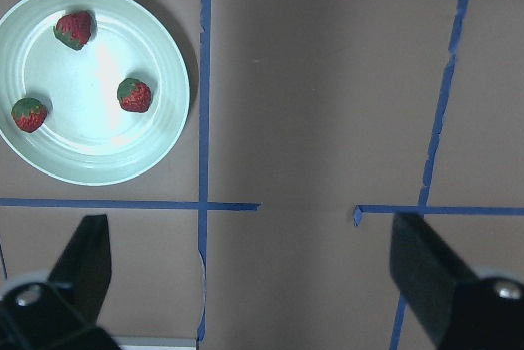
Is the strawberry @ (134,93) left or right of the gripper, and by how much in centimeters? Roughly is fine.
9 centimeters to the left.
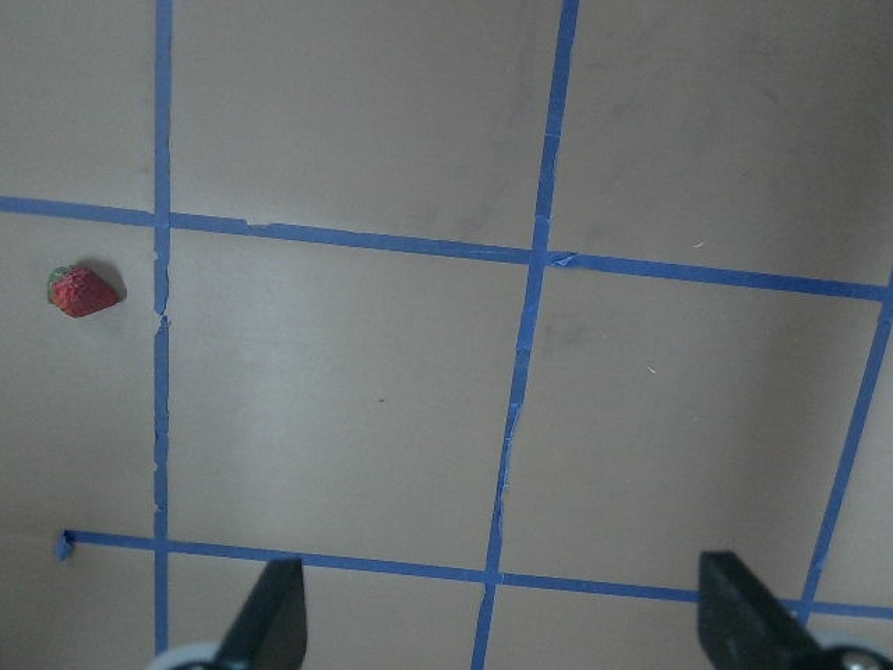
Is the strawberry left or right of the gripper, and by how much in centimeters? Roughly is fine.
24 centimeters to the left.
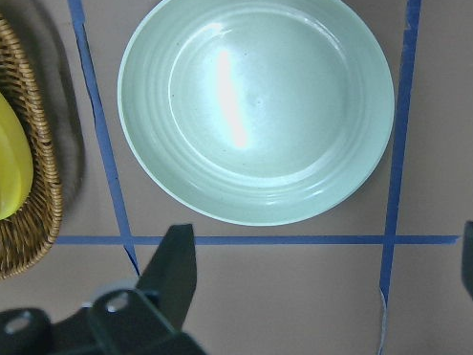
Is the glossy plate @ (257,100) left or right of the gripper, and by how much in centimeters? Roughly is fine.
4 centimeters to the left.
